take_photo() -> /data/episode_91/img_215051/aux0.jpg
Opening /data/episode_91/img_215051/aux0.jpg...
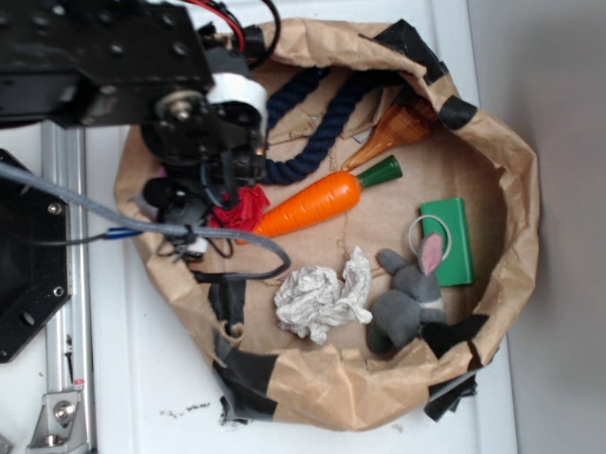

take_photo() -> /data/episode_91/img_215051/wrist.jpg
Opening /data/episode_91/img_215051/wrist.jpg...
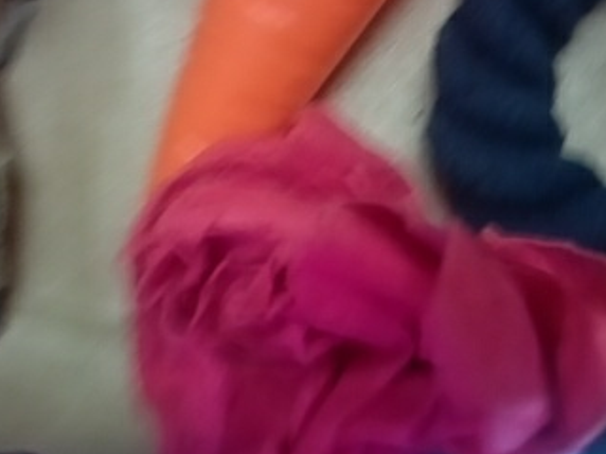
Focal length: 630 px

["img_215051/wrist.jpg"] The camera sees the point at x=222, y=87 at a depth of 3 in.
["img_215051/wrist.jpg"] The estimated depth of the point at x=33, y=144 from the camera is 4 in.
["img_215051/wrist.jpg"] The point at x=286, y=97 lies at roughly 3 in from the camera.
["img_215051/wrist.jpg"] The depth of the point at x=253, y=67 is 3 in.
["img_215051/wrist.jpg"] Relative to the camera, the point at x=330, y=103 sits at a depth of 4 in.
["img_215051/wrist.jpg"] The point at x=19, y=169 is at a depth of 4 in.
